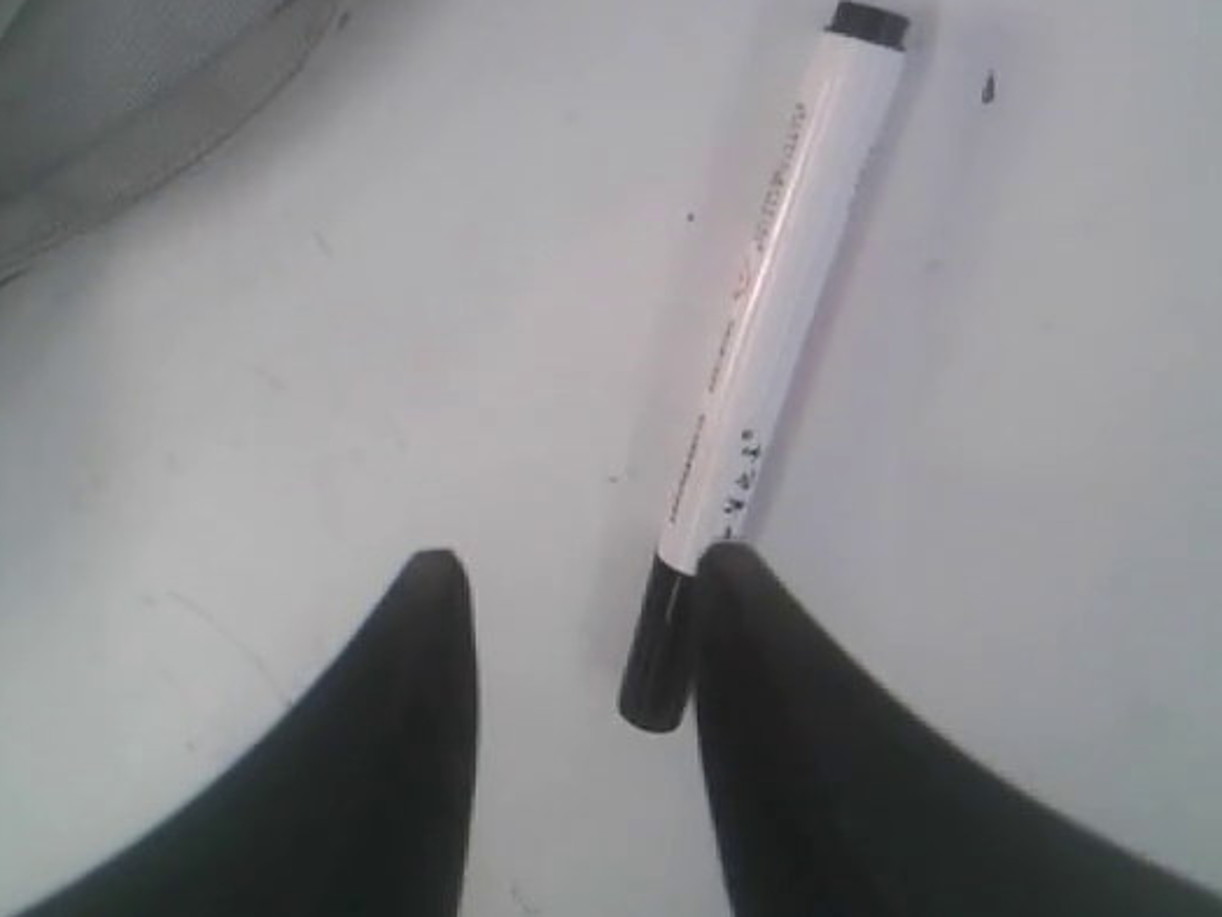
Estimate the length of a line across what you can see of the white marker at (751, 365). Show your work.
True size ~ 14.1 cm
Endpoints: (629, 723), (874, 7)
Size in pixels = sqrt((874 - 629)**2 + (723 - 7)**2) = 757 px
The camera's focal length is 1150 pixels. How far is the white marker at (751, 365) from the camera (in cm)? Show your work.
Depth = focal length * true size / size in pixels = 1150 * 14.1 / 757 = 21.4 cm
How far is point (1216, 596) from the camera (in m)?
0.213
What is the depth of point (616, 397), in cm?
22.5
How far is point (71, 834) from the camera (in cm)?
26.8
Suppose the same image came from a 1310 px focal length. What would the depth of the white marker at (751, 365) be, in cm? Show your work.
Depth = focal length * true size / size in pixels = 1310 * 14.1 / 757 = 24.4 cm
